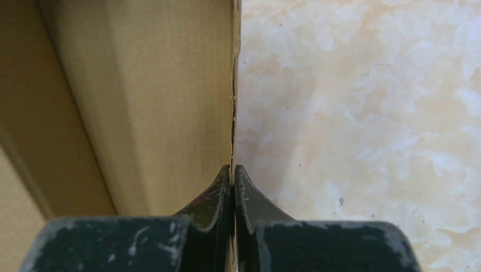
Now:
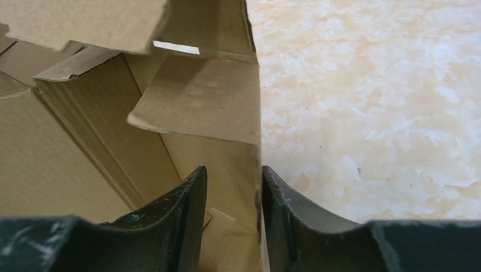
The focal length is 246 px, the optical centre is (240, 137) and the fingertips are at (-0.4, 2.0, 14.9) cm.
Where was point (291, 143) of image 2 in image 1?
[265, 157]
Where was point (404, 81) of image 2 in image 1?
[418, 76]
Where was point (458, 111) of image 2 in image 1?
[477, 129]
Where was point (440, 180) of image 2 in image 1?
[433, 222]
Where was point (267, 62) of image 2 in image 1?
[243, 31]
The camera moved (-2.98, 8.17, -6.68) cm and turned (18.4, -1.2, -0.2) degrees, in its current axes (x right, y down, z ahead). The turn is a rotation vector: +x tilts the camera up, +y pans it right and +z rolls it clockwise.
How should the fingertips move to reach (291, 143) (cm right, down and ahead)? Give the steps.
In image 1: (265, 157)
Lens distortion: small
Corrected for the turn = (265, 157) rotated by (-18.4, 1.2, 0.2) degrees = (272, 242)
Shift in y = 242 - 143 = 99 px
Pixels from centre = 242 - 137 = 105 px
Depth = (focal length * move down - pixels from centre * move ahead) / shift = (246 * 8.17 - 105 * (-6.68)) / 99 = (2009.82 - (-701.4)) / 99 = 2711.22 / 99 = 27.4 cm
Right of the camera = (x - centre x) * depth / focal length = (291 - 240) * 27.4 / 246 = 5.7 cm
Down from the camera = (y - centre y) * depth / focal length = (143 - 137) * 27.4 / 246 = 0.7 cm
From the fingertips = (right, down, depth) - fingertips = (5.7, 0.7, 27.4) - (-0.4, 2.0, 14.9) = (6.1, -1.3, 12.5) cm
Would closing now pinch that exact spot? no
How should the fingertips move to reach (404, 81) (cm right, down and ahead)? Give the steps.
In image 1: (418, 76)
Lens distortion: small
Corrected for the turn = (418, 76) rotated by (-18.4, 1.2, 0.2) degrees = (421, 157)
Shift in y = 157 - 81 = 76 px
Pixels from centre = 157 - 137 = 20 px
Depth = (focal length * move down - pixels from centre * move ahead) / shift = (246 * 8.17 - 20 * (-6.68)) / 76 = (2009.82 - (-133.6)) / 76 = 2143.42 / 76 = 28.2 cm
Right of the camera: about 19.0 cm
Down from the camera: about -6.6 cm
From the fingertips = (right, down, depth) - fingertips = (19.0, -6.6, 28.2) - (-0.4, 2.0, 14.9) = (19.4, -8.6, 13.3) cm
Would closing now pinch that exact spot? no
